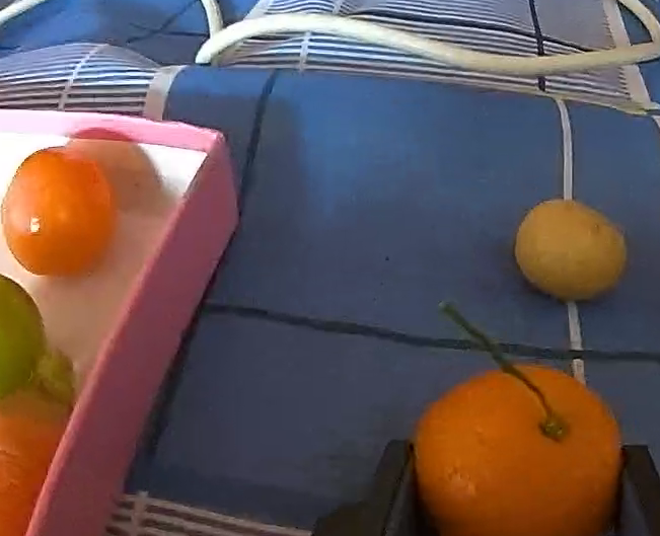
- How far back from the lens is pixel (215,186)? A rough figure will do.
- 0.15 m.
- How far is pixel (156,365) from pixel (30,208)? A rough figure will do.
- 0.05 m.
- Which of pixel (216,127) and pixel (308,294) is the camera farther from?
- Pixel (216,127).
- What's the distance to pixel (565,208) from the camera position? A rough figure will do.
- 0.15 m.
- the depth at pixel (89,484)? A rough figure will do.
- 0.11 m.
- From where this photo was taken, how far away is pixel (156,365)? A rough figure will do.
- 0.14 m.
